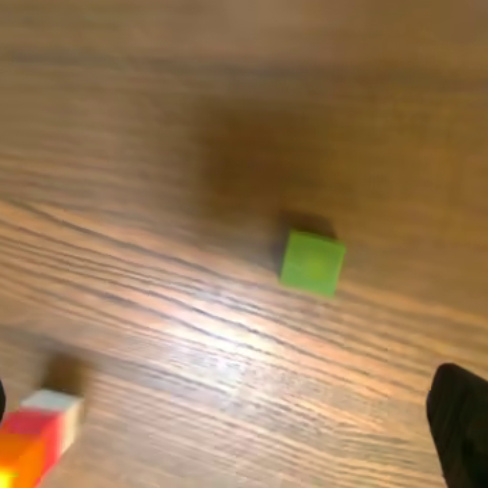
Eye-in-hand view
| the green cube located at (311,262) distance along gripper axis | 11.0 cm |
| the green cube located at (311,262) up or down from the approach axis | down |
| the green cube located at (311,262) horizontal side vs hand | right |
